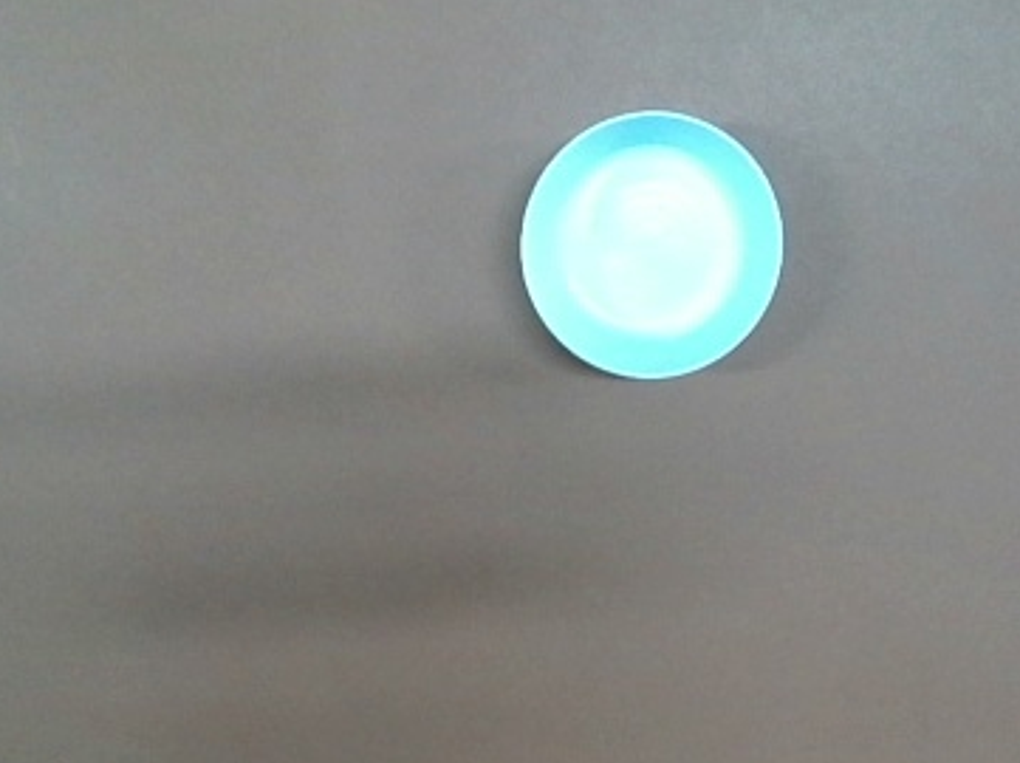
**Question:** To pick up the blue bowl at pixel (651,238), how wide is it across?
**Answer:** About 12.7 cm.

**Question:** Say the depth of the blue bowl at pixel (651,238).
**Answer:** About 54.5 cm.

